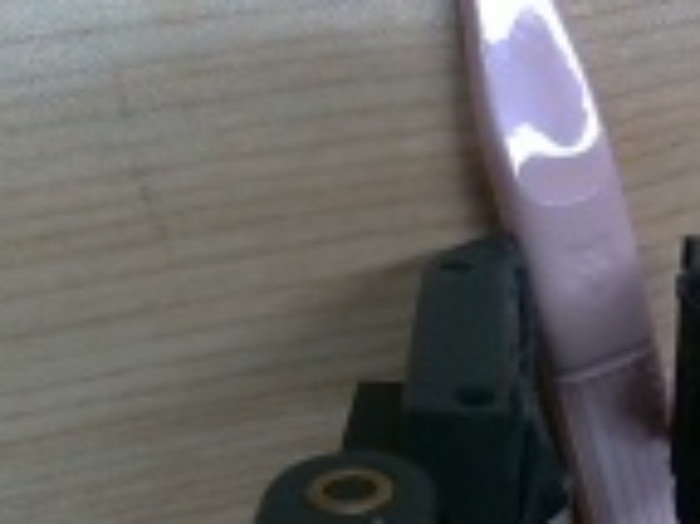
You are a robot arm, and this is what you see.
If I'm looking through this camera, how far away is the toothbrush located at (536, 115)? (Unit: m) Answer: approx. 0.100 metres
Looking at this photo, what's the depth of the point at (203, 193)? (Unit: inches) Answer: approx. 4.2 inches
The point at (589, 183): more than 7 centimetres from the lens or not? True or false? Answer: true
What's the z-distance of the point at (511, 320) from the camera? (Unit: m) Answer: approx. 0.081 metres
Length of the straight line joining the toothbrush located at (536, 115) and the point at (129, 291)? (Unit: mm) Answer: approx. 43 millimetres
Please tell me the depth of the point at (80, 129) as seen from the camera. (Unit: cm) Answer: approx. 10.4 centimetres
